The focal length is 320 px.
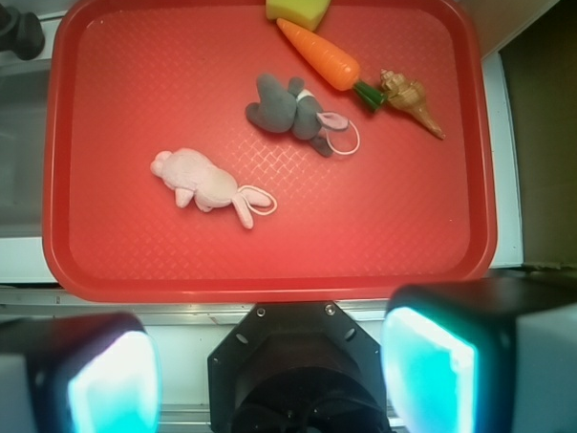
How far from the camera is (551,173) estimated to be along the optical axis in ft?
0.88

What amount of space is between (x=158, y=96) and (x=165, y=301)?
0.19 meters

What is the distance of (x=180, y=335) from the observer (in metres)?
0.27

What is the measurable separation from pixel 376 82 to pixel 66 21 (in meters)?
0.30

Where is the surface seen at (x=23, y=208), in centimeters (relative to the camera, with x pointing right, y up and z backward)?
(-25.2, 0.8, -27.4)

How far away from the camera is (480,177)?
0.29 meters

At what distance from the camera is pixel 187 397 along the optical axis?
270 mm

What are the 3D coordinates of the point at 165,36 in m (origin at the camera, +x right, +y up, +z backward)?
(-0.116, 0.171, -0.287)

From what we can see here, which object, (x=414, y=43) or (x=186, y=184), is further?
(x=414, y=43)

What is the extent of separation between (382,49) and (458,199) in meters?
0.16

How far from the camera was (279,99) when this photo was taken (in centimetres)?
24.7

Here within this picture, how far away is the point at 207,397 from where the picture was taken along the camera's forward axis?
0.887 feet

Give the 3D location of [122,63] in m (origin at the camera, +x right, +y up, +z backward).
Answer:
(-0.156, 0.144, -0.282)

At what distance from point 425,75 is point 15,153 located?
405 millimetres

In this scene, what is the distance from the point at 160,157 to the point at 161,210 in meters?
0.05

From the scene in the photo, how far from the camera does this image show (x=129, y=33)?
284 mm

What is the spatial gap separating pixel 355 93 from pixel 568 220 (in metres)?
0.21

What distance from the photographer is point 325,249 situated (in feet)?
0.93

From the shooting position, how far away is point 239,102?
0.942 feet
